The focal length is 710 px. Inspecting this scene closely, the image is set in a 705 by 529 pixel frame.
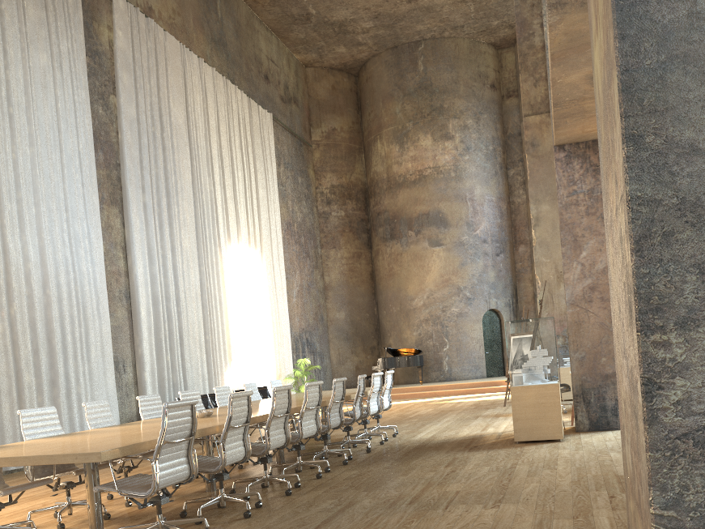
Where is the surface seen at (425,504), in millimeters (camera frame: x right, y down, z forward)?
(584, 1908, 5480)

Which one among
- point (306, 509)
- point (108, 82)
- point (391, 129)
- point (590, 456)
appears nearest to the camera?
point (306, 509)

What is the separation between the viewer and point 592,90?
7895mm

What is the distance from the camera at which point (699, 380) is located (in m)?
2.06

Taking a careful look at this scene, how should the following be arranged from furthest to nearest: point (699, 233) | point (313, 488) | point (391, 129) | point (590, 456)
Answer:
point (391, 129) > point (590, 456) > point (313, 488) > point (699, 233)

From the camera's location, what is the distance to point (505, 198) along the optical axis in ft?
81.8

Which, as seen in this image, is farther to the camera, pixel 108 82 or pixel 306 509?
pixel 108 82

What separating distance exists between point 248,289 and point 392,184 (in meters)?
8.11

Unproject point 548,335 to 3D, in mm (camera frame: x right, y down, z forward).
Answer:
(14372, 5191, 51793)

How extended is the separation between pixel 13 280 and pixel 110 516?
5.82 m

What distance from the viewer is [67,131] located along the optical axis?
41.2 feet

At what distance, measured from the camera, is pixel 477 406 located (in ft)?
51.0

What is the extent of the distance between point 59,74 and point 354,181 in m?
14.4

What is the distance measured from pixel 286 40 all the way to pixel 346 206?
559 cm

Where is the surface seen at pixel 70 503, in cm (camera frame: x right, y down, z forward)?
(-249, 209, 605)

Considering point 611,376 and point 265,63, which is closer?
point 611,376

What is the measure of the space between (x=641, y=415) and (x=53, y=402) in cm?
1067

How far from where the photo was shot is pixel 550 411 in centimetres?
858

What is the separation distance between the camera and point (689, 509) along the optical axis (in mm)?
2021

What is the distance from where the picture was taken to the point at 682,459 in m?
2.04

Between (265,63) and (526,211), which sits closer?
(265,63)

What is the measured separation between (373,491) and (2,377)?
256 inches

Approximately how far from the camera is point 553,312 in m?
16.3
